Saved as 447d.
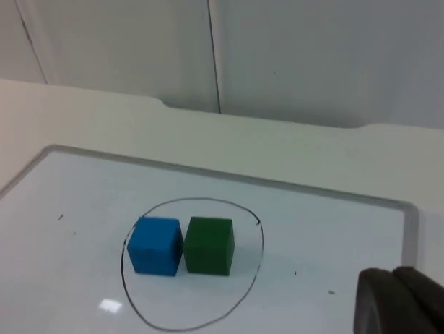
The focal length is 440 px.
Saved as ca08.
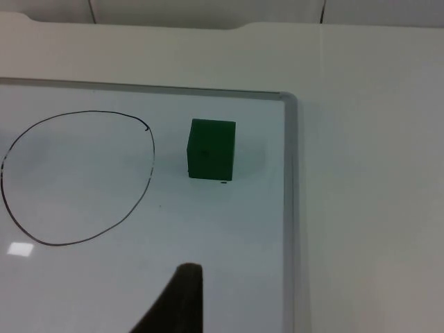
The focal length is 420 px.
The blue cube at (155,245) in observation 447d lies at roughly 493 mm from the camera.
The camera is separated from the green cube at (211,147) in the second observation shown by 453 mm.
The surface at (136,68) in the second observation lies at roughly 641 mm from the camera.
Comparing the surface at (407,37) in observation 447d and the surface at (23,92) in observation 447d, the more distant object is the surface at (23,92) in observation 447d.
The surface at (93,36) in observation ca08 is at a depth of 703 mm.
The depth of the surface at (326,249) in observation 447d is 537 mm.
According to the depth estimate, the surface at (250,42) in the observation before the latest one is 741 mm from the camera.
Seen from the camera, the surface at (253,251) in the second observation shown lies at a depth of 426 mm.
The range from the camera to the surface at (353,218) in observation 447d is 576 mm.
